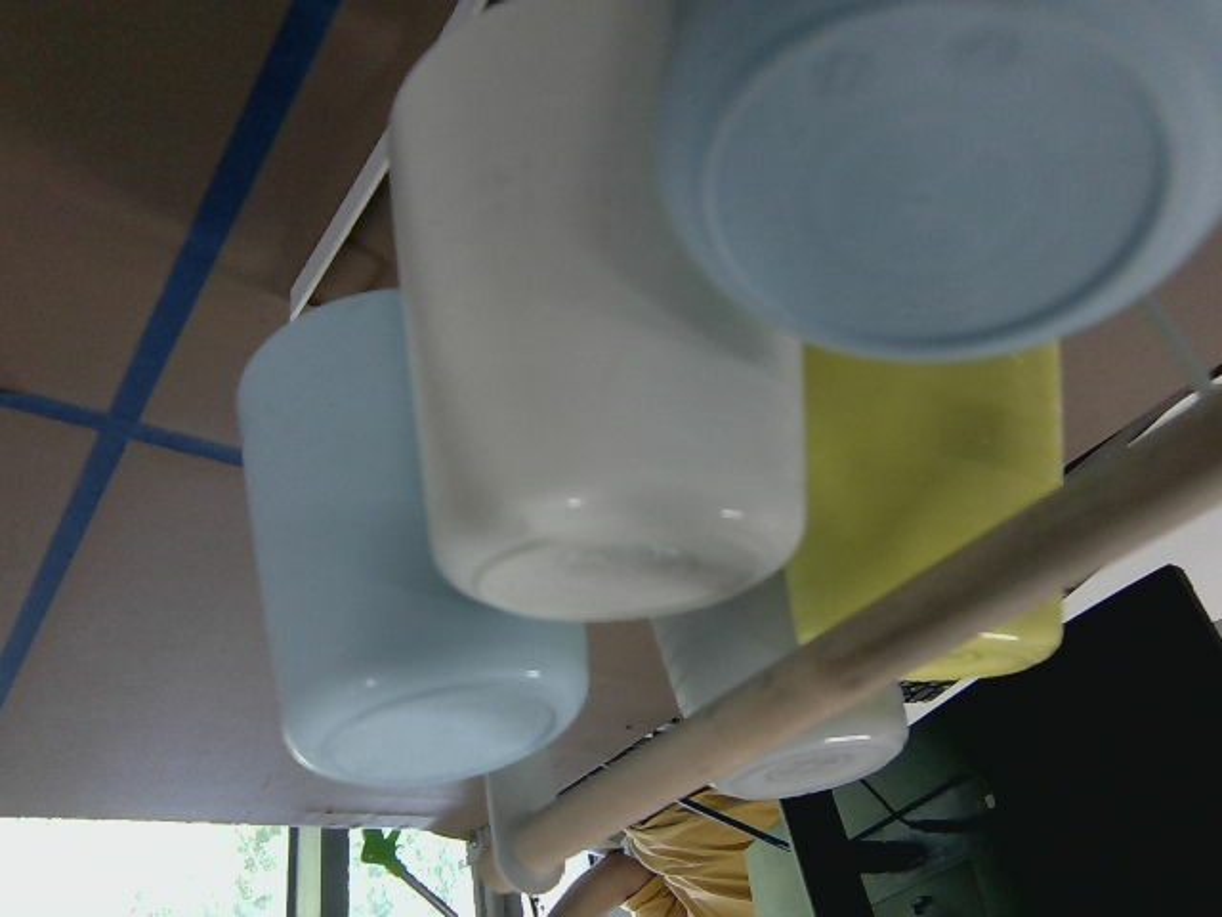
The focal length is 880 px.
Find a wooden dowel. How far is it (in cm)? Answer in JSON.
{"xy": [1159, 482], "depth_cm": 12.2}
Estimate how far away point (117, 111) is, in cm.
23.1
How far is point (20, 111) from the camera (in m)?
0.226
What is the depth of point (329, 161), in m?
0.253
